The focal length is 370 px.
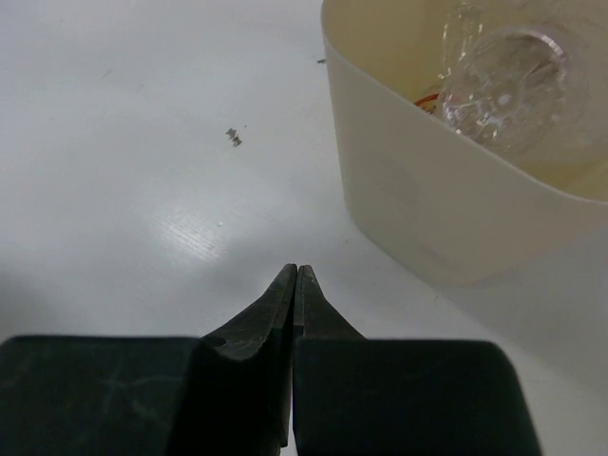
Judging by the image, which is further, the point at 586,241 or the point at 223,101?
the point at 223,101

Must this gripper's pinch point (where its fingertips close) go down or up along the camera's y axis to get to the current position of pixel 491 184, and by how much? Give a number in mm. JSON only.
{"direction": "up", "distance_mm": 40}

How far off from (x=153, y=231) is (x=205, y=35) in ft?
1.04

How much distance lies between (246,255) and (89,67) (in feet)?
1.30

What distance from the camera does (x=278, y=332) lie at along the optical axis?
0.270 feet

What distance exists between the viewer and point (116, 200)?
1.563ft

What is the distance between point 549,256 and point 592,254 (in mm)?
47

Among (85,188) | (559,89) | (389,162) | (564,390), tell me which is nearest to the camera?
(559,89)

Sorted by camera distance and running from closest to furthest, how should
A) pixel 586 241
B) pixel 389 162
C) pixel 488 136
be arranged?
pixel 488 136 < pixel 389 162 < pixel 586 241

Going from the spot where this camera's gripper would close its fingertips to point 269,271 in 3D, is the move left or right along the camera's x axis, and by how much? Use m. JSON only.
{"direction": "left", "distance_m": 0.044}

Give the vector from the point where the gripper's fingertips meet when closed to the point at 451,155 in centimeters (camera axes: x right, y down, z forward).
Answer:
(7.7, -5.5, 4.2)

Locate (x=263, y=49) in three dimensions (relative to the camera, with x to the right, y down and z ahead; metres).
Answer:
(-0.072, -0.258, 0.546)

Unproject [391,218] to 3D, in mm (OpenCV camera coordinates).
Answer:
(70, -6, 330)

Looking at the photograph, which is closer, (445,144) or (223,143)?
(445,144)

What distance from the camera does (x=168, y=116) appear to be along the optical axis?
517 mm

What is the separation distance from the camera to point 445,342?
0.03 m

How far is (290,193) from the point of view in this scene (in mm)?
461

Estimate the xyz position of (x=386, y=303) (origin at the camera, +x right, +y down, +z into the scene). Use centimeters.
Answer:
(8.0, 8.5, 40.6)

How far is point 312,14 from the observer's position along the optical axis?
1.851 ft

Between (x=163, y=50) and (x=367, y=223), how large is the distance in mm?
420

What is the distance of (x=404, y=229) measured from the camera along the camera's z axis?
328mm

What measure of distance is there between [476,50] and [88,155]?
0.50m

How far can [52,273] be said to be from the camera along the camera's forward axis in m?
0.45

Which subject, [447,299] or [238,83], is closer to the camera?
[447,299]

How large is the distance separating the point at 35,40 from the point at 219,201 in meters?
0.44

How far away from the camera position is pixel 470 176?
7.68 inches

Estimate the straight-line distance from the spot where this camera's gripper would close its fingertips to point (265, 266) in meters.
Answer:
0.29
